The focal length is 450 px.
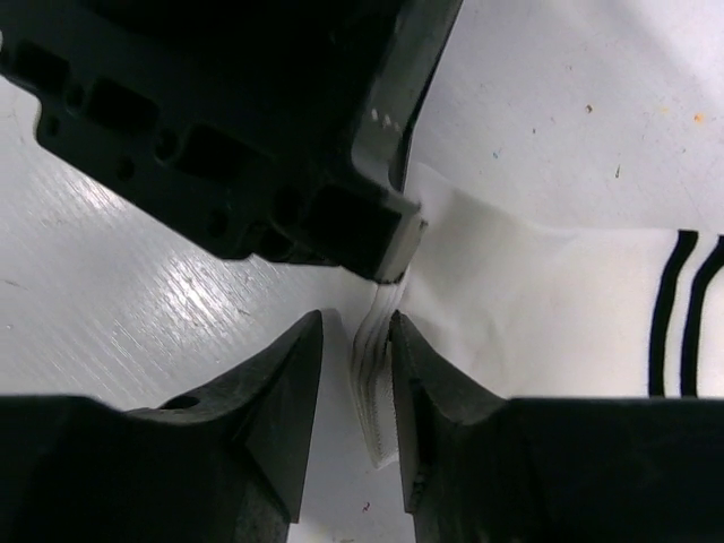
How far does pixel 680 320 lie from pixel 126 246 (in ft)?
0.66

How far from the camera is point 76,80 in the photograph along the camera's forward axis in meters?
0.06

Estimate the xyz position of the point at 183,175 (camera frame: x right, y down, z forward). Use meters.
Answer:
(-0.026, -0.013, 0.061)

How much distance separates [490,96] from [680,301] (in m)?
0.10

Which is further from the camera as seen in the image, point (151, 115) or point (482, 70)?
point (482, 70)

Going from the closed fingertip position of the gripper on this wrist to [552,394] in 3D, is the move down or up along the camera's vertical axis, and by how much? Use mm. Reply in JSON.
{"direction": "down", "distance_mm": 27}

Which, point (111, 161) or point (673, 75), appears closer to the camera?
point (111, 161)

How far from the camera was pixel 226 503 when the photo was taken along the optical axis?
0.204ft

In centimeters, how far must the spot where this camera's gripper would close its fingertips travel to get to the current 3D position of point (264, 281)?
3.5

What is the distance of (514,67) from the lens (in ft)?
0.53

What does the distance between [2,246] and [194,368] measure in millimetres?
76

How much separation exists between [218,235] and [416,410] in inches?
1.62

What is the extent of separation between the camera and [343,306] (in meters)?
0.16

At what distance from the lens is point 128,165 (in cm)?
6.8

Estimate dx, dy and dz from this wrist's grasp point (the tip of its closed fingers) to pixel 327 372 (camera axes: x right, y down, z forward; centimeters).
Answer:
(-1.0, 1.8, 0.6)

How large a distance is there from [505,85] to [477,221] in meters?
0.05

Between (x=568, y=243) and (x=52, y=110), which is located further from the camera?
(x=568, y=243)

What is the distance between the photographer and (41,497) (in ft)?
0.10

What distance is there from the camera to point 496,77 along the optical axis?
6.37 inches

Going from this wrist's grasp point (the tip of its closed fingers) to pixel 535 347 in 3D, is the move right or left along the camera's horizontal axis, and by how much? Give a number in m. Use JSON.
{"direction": "right", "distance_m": 0.065}

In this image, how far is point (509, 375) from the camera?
6.30 inches

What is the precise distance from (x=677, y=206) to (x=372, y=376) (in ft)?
0.43

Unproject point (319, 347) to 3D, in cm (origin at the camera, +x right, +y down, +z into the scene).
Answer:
(-1.6, 2.5, 13.9)

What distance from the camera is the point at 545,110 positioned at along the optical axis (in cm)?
16.3

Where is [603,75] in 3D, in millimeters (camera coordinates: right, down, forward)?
(87, -73, 165)
